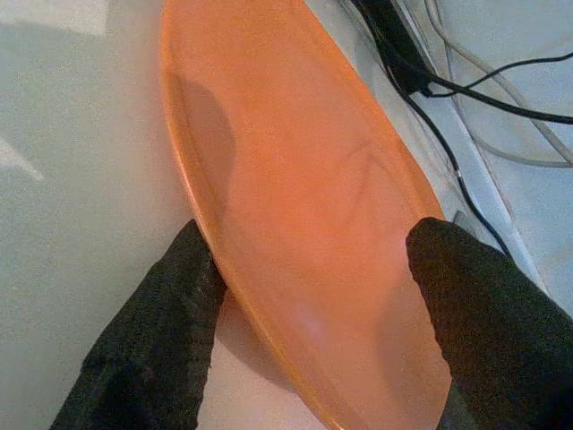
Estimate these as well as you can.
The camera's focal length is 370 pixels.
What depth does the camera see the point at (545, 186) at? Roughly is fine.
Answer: 42 cm
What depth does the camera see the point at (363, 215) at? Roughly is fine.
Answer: 19 cm
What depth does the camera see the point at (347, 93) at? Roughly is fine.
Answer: 25 cm
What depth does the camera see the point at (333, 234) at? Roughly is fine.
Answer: 16 cm
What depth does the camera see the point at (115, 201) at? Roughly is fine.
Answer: 9 cm
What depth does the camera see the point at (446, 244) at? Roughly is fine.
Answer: 8 cm
